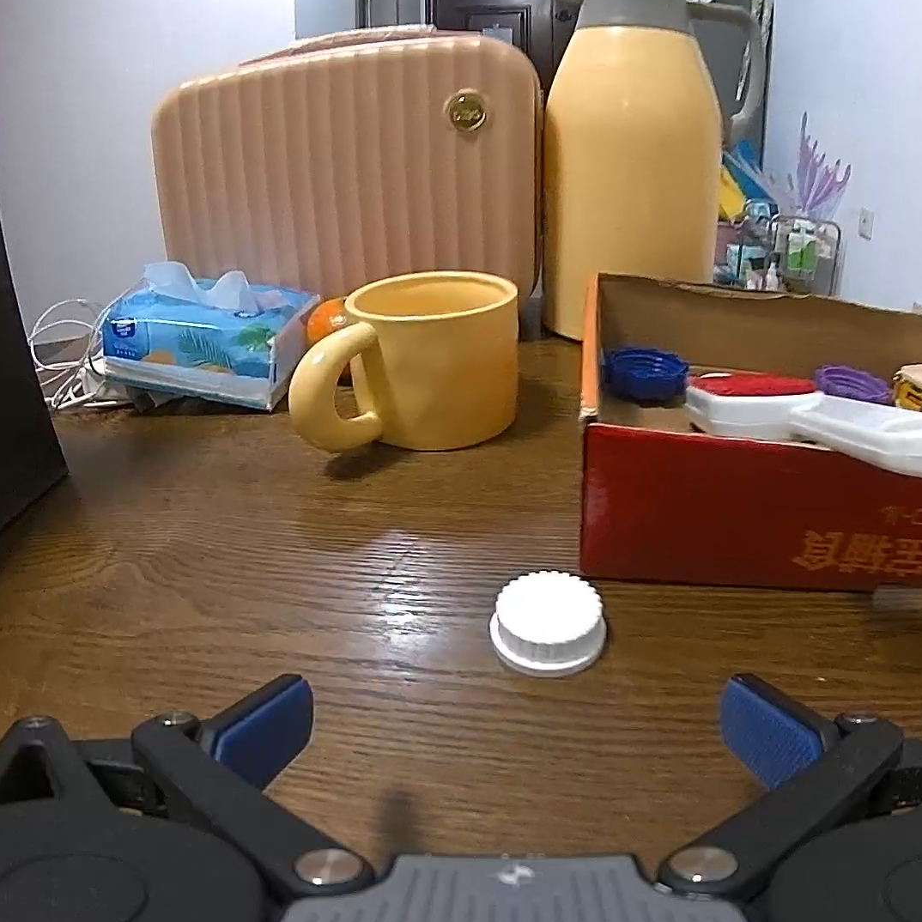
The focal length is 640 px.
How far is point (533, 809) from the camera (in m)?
0.177
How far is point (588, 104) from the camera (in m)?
0.382
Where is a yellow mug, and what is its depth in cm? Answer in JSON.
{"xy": [427, 346], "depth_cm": 30.7}
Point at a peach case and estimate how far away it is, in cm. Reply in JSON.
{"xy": [318, 168], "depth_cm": 40.0}
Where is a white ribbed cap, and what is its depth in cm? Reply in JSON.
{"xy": [547, 625], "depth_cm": 21.7}
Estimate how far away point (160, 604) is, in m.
0.244
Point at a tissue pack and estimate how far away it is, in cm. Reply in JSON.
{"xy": [222, 338], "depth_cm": 35.9}
